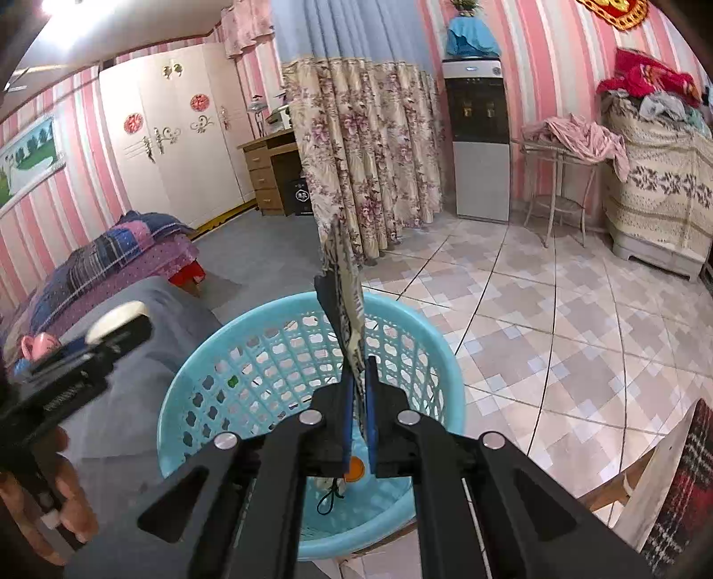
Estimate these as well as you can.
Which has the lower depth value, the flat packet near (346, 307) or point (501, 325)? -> flat packet near (346, 307)
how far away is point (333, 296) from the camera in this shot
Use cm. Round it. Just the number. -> 12
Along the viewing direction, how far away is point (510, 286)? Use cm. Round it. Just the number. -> 100
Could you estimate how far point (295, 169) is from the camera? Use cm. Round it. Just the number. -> 215
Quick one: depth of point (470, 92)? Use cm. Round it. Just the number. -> 113
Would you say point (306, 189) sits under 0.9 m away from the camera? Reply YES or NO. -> NO
